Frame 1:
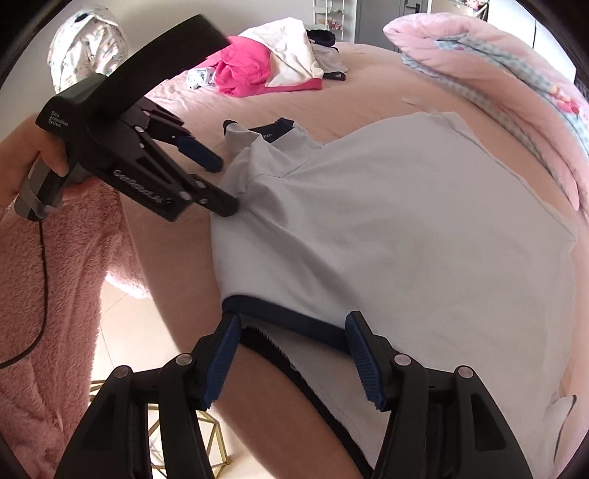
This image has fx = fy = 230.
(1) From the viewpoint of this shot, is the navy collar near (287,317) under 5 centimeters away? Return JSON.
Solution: {"value": false}
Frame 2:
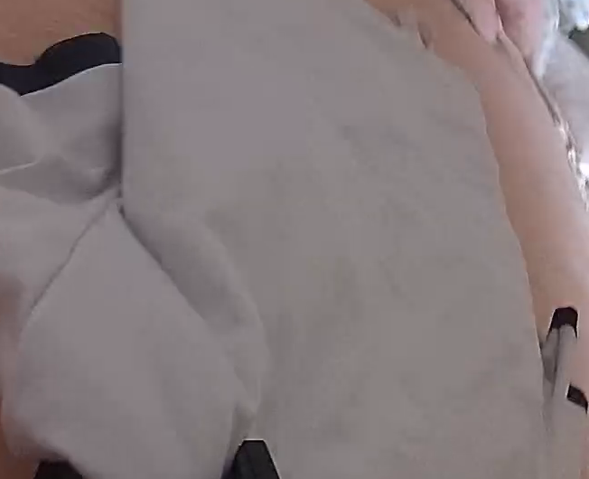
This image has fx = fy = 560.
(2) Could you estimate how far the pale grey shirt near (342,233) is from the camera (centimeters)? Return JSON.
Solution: {"value_cm": 24.5}
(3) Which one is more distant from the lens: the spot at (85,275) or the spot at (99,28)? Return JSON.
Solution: {"value": "spot at (99,28)"}
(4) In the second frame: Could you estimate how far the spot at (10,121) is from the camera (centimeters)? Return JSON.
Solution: {"value_cm": 15.0}
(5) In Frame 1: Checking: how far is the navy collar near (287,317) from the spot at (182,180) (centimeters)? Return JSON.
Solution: {"value_cm": 9.2}
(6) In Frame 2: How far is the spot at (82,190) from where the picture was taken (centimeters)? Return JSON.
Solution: {"value_cm": 15.5}
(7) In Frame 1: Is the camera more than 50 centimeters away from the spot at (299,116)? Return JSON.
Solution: {"value": false}
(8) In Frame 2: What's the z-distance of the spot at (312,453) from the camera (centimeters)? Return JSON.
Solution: {"value_cm": 17.3}
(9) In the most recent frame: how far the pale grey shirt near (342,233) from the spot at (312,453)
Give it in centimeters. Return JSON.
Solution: {"value_cm": 10.3}
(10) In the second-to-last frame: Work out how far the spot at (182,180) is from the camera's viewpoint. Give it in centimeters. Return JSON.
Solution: {"value_cm": 10.5}
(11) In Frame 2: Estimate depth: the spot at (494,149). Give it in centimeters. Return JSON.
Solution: {"value_cm": 50.9}
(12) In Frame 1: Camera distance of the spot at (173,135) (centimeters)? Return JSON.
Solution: {"value_cm": 14.8}
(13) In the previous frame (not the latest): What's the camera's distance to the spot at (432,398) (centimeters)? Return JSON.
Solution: {"value_cm": 5.8}
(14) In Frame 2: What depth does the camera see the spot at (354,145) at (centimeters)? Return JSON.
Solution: {"value_cm": 29.1}
